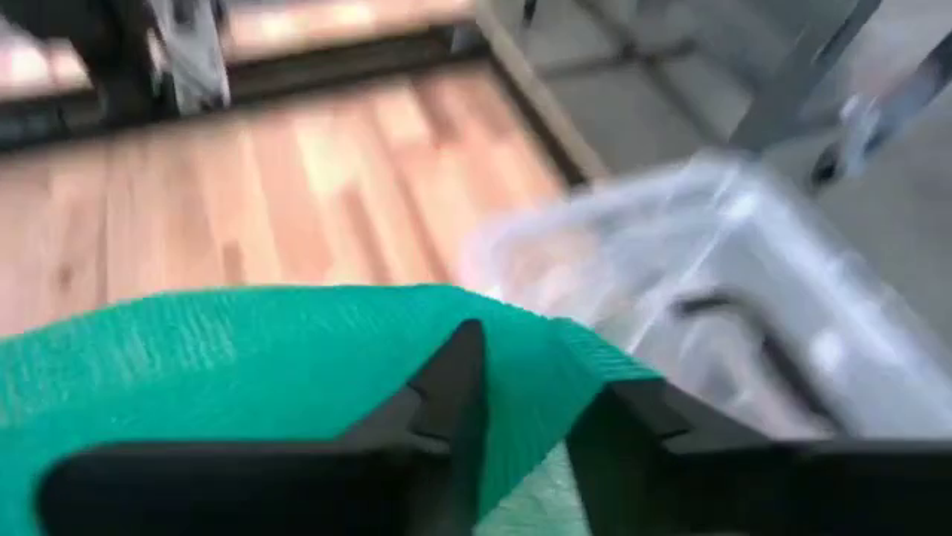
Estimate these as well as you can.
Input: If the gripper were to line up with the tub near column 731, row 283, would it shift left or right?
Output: right
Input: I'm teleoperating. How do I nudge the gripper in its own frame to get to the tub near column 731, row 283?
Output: right 13.3 cm, down 4.7 cm, forward 14.9 cm
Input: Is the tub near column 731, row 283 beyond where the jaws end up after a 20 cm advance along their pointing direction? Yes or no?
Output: no
